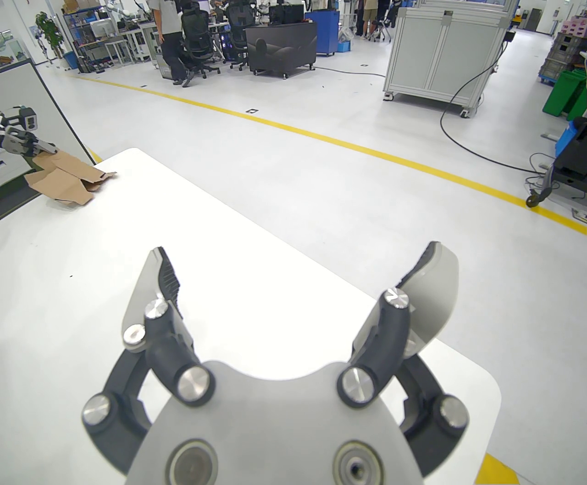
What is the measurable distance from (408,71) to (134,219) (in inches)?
97.66

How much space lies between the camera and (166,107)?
8.314ft

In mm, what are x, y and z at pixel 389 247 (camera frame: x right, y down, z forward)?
(530, 84, 1124)

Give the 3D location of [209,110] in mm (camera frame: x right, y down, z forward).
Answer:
(-866, -1334, 2396)

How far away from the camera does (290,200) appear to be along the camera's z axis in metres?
1.40

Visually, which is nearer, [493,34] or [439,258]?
[439,258]

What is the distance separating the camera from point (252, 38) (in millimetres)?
2670

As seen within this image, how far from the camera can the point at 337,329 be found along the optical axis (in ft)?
0.97

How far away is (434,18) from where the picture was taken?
1539 mm

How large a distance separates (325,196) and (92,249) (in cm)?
120.3

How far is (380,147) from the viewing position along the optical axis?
1.79 meters

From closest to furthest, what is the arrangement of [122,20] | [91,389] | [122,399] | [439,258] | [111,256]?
[122,399], [439,258], [91,389], [111,256], [122,20]

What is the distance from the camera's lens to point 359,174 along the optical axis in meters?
1.56

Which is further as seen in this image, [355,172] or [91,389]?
[355,172]

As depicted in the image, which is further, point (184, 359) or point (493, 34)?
point (493, 34)

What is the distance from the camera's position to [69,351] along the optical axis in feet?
0.97

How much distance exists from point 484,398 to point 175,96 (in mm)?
3524

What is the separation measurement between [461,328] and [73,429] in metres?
1.15

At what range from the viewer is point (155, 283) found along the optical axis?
9.4 centimetres

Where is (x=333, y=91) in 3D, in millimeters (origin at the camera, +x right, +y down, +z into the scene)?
(582, -1767, 2710)

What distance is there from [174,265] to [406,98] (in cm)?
307.3

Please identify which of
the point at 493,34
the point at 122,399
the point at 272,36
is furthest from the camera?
the point at 272,36

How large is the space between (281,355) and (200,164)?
1693mm
